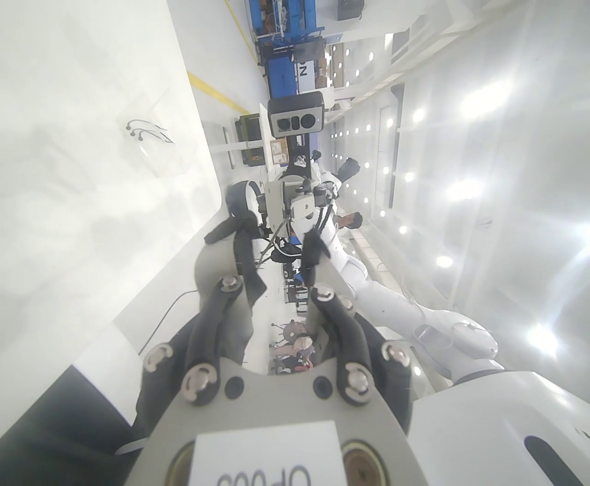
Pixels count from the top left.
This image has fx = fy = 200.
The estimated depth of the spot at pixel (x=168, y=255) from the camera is 0.330 m.
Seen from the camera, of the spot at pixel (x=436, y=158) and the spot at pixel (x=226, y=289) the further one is the spot at pixel (x=436, y=158).
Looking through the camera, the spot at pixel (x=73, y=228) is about 0.201 m away.
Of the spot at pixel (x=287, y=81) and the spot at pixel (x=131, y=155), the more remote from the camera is the spot at pixel (x=287, y=81).
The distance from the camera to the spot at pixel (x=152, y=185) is 0.314 m.
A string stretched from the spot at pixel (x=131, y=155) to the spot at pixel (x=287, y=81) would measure 6.234 m.
